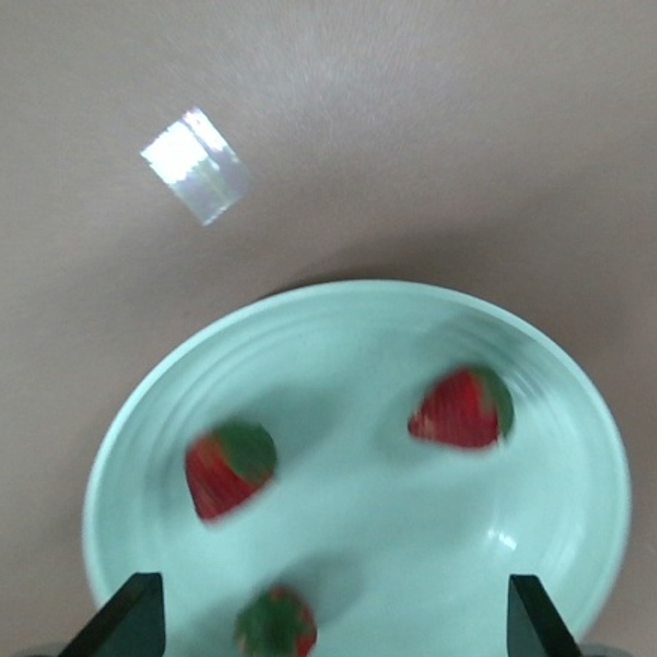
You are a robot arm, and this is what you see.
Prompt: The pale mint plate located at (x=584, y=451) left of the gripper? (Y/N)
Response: N

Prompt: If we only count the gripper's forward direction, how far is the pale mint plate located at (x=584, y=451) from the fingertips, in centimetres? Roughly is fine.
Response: 6 centimetres more.

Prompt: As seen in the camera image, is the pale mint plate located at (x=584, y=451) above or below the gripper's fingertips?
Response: In the camera image, the pale mint plate located at (x=584, y=451) is above the gripper's fingertips.

